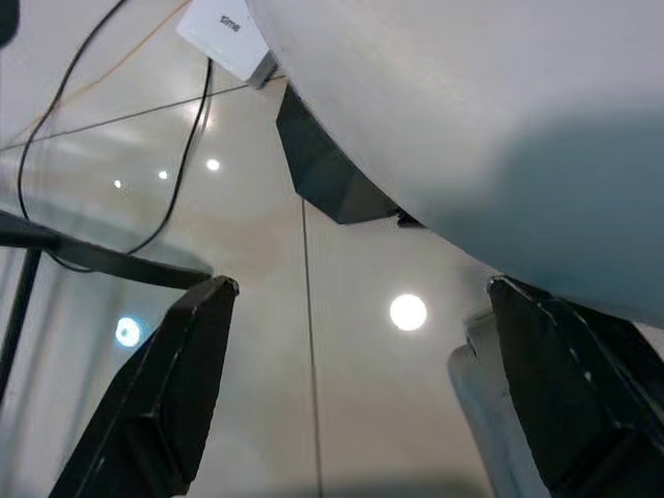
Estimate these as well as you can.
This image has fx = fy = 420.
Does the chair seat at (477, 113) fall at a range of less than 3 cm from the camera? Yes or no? No.
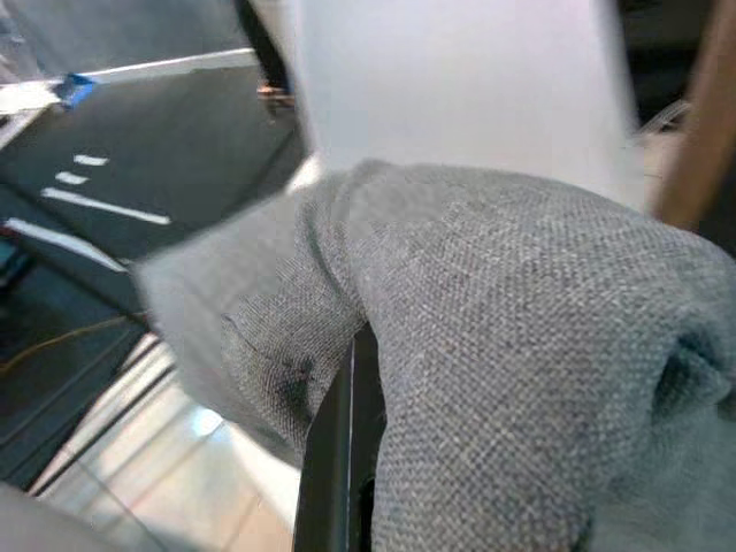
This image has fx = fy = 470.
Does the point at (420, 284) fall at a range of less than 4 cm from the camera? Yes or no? No.
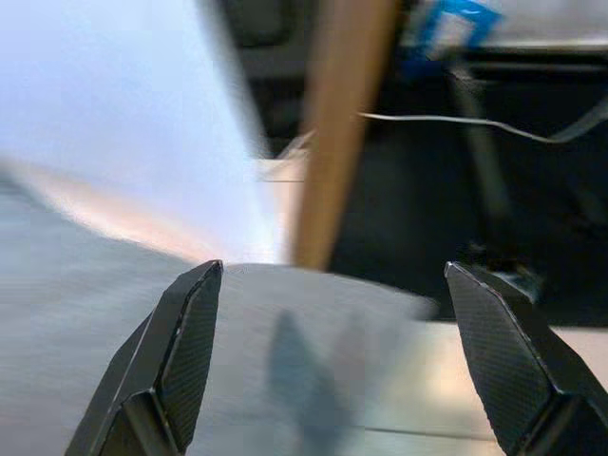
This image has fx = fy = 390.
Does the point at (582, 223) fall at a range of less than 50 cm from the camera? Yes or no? No.
